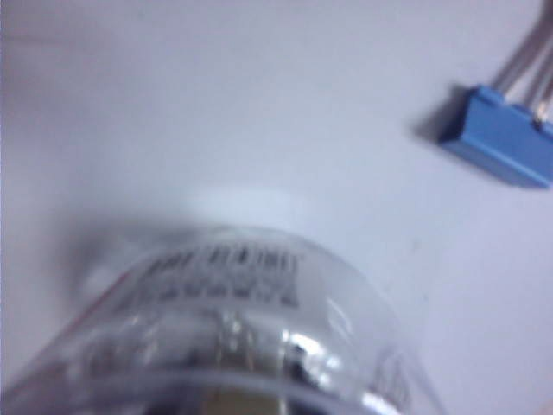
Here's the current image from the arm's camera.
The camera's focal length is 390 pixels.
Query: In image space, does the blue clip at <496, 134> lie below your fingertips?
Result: No.
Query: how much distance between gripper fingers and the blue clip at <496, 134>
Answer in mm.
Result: Looks like 81 millimeters.
